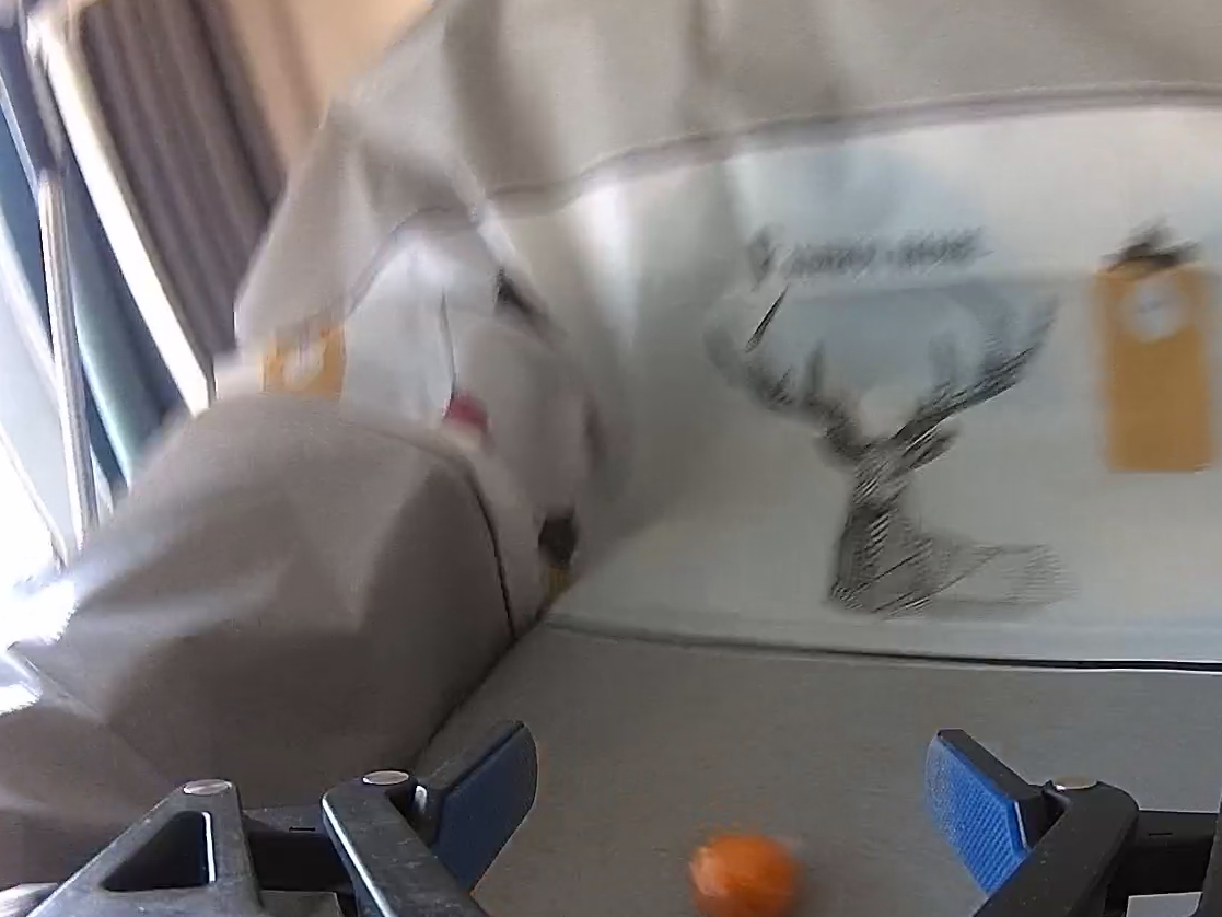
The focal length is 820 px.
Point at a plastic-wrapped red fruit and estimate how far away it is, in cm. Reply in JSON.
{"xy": [742, 877], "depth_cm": 27.8}
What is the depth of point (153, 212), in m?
0.62
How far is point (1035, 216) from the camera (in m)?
0.39
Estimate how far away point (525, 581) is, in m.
0.46
